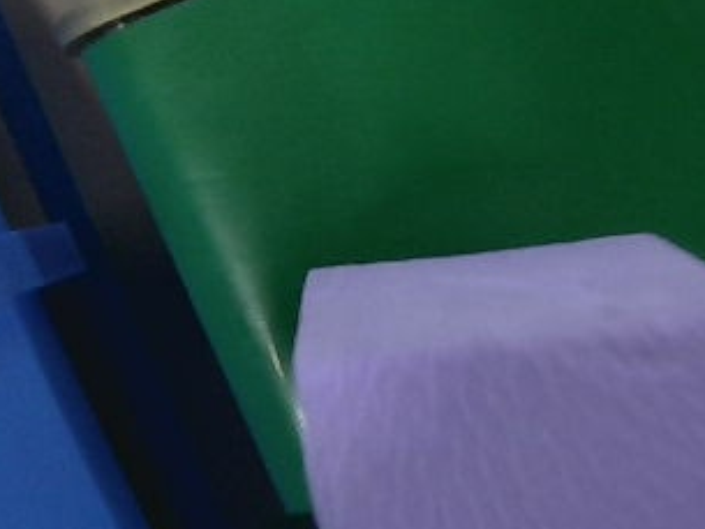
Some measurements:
> Say the depth of point (567,435).
The camera is 5.7 in from point (567,435).
> Where along the depth axis is point (285,185), counting from the camera?
It's 8.0 in away.
> What's the distance from my viewpoint to point (156,139)?
8.1 in.
